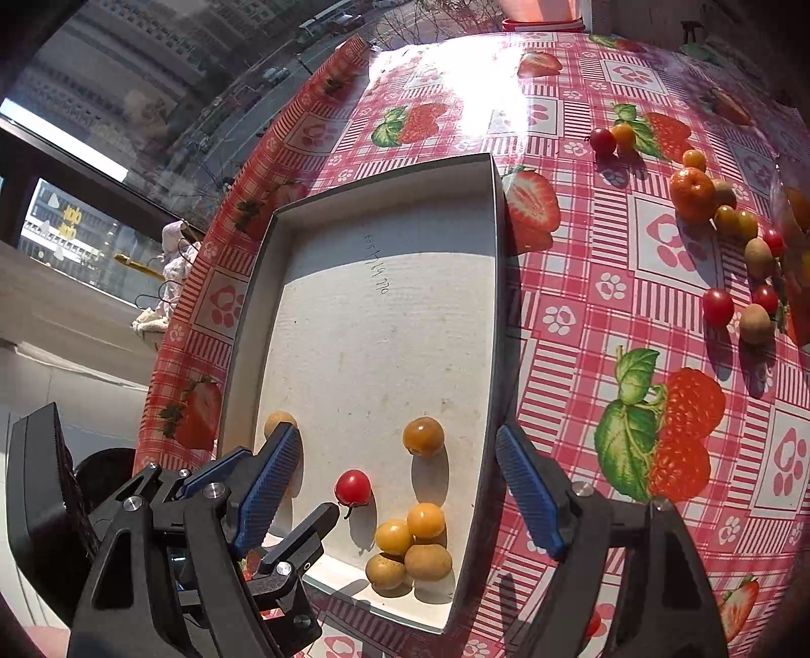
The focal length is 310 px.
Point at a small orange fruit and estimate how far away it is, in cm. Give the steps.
Pixel: (423, 435)
Edge pixels: (405, 446), (442, 427)
Apparent span = √((442 - 405)² + (446 - 427)²) = 42 px
Physical span ≈ 2.2 cm
Depth = focal length × physical span / apparent span = 310 × 2.2 / 42 = 16.2 cm
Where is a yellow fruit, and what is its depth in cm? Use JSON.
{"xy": [426, 519], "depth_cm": 14.9}
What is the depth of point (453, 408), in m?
0.176
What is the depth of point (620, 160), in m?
0.160
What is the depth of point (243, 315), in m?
0.244
